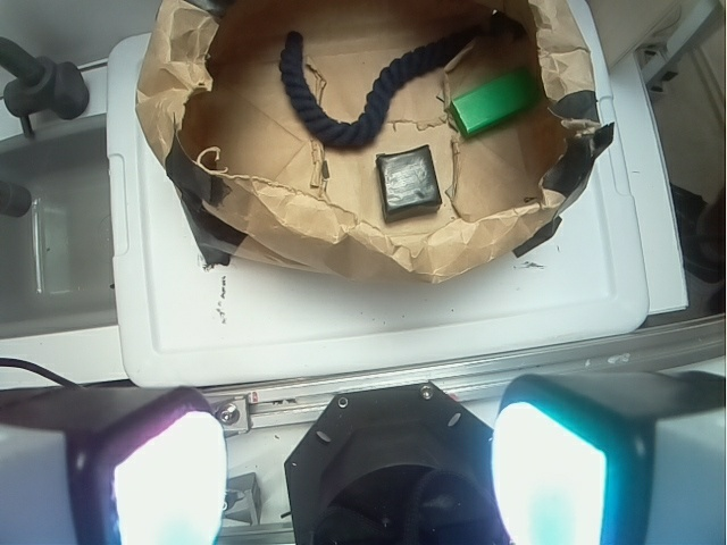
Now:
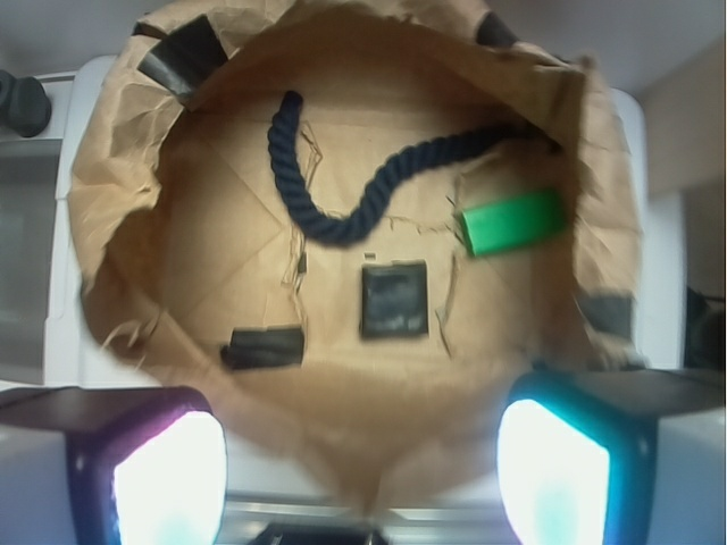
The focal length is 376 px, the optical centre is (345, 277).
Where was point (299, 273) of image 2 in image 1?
[323, 177]
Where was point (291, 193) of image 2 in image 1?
[306, 108]
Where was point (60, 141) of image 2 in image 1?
[104, 114]
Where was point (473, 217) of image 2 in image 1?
[461, 102]
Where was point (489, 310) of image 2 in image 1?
[491, 182]
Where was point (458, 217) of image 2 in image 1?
[449, 109]
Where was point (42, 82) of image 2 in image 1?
[78, 69]
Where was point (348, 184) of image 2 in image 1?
[351, 100]
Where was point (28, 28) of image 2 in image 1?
[64, 21]
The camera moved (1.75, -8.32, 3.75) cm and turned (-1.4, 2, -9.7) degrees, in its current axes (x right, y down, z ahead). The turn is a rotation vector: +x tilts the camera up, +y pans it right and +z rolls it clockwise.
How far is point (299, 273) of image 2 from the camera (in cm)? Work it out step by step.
Match in image 1: (323, 177)
Lens distortion: small
Without the rotation = (323, 177) rotated by (1.4, -2, 9.7) degrees = (328, 164)
Shift in y = 164 - 273 = -109 px
Pixels from centre = 164 - 277 = -113 px
Depth = (focal length × move down - pixels from centre × move ahead) / shift = (376 × (-8.32) - (-113) × 3.75) / (-109) = (-3128.32 - (-423.75)) / (-109) = -2704.57 / (-109) = 24.8 cm
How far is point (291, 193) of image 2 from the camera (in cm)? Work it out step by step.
Match in image 1: (306, 108)
Lens distortion: small
Without the rotation = (306, 108) rotated by (1.4, -2, 9.7) degrees = (323, 91)
Shift in y = 91 - 193 = -102 px
Pixels from centre = 91 - 277 = -186 px
Depth = (focal length × move down - pixels from centre × move ahead) / shift = (376 × (-8.32) - (-186) × 3.75) / (-102) = (-3128.32 - (-697.5)) / (-102) = -2430.82 / (-102) = 23.8 cm
